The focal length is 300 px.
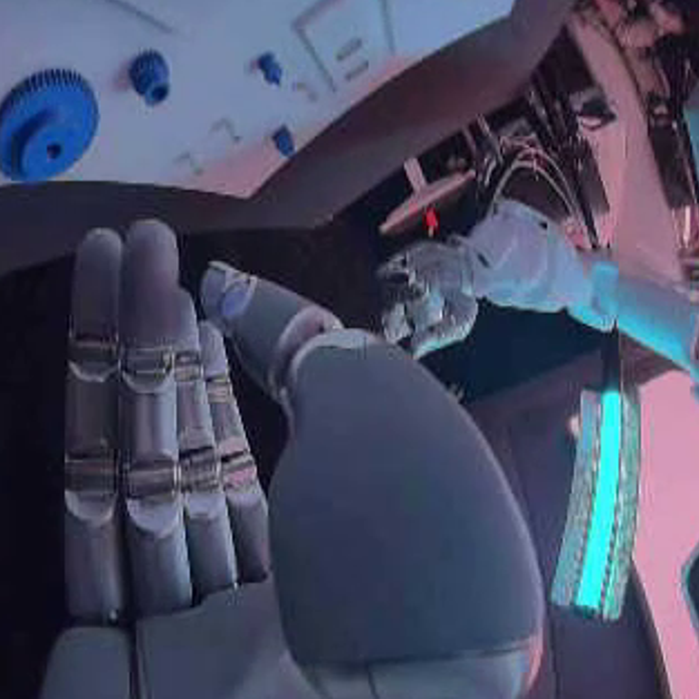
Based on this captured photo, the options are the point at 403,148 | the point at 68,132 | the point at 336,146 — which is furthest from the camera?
the point at 403,148

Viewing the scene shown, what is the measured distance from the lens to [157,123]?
16.5 centimetres

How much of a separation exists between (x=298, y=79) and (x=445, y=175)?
1594 mm

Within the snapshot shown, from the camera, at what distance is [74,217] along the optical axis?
17.7 centimetres

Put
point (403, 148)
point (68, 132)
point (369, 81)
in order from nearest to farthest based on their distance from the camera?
point (68, 132)
point (369, 81)
point (403, 148)

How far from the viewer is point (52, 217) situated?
6.07 inches

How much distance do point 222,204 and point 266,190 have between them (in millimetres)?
75

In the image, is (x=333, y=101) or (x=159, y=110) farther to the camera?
(x=333, y=101)

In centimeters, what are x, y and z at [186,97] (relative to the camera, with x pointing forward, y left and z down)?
(16.3, 10.2, -14.5)

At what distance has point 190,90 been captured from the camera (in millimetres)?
161

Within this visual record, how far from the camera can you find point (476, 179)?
4.877 ft

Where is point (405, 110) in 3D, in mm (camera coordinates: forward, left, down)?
(410, -93, -286)

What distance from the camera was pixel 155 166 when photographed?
0.20 metres

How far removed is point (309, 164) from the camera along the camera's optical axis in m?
0.42

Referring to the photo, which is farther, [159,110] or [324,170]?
[324,170]

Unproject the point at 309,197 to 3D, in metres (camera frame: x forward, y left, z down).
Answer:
(0.570, 0.071, -0.241)

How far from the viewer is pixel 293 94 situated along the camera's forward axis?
0.794 feet

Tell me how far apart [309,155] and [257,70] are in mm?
212

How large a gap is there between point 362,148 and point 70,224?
0.43m

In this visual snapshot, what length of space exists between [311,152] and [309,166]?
0.125 feet

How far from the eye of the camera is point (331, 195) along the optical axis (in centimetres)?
63.4

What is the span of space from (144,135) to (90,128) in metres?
0.06
